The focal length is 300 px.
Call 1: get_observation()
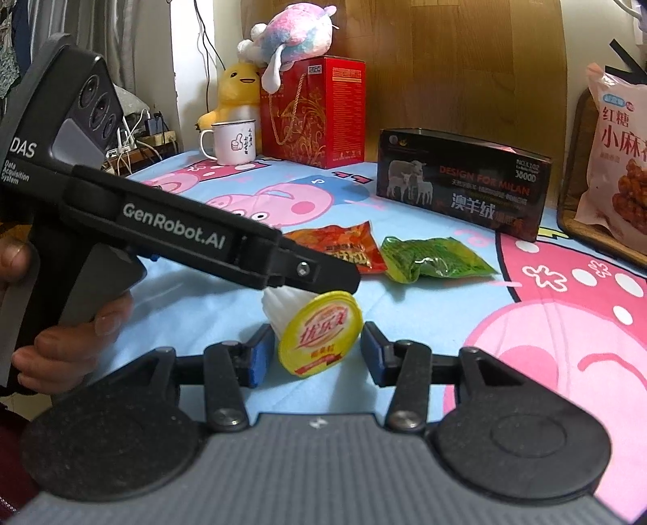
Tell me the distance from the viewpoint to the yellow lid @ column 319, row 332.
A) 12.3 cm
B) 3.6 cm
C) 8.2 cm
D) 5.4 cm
A)
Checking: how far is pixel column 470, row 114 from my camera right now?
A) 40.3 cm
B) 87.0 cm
A)
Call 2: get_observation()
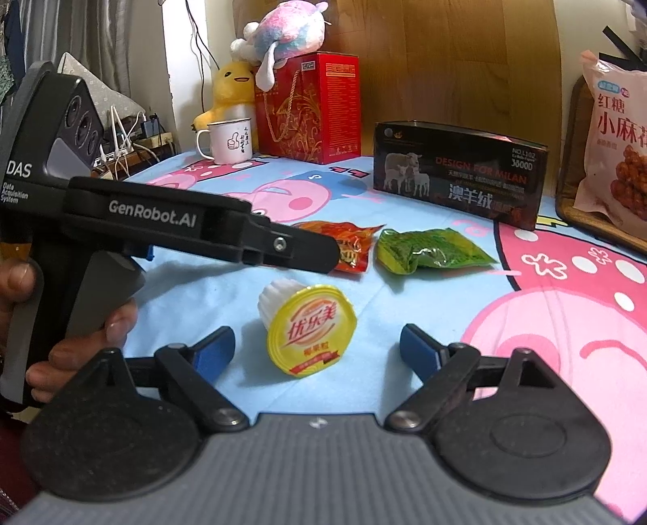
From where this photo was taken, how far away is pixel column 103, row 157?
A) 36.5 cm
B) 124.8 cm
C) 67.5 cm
C)
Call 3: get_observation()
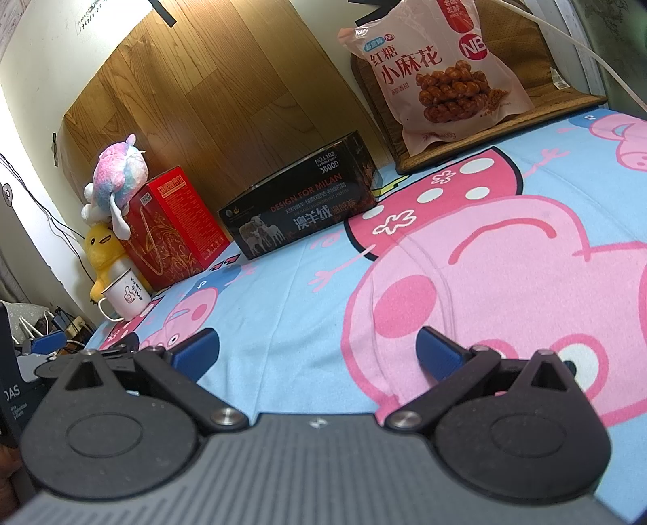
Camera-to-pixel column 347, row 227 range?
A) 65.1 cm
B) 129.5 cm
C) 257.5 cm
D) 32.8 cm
D)
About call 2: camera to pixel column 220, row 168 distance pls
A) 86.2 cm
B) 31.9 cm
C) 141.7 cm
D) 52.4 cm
D)
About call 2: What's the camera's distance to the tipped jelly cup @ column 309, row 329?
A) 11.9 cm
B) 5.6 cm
A)
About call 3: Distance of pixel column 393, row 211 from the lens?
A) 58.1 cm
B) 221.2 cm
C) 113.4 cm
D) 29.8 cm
D)
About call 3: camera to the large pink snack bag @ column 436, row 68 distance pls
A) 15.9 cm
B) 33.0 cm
B)
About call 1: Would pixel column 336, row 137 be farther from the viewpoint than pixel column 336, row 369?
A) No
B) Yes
B)
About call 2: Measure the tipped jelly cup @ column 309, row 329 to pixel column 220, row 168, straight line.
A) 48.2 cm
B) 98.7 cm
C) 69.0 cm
A)
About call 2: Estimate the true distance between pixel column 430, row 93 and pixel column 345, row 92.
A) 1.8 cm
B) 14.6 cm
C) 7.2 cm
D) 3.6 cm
B)
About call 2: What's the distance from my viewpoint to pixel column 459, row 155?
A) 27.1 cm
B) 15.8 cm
A)
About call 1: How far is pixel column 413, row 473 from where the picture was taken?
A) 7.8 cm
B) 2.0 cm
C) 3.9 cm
C)
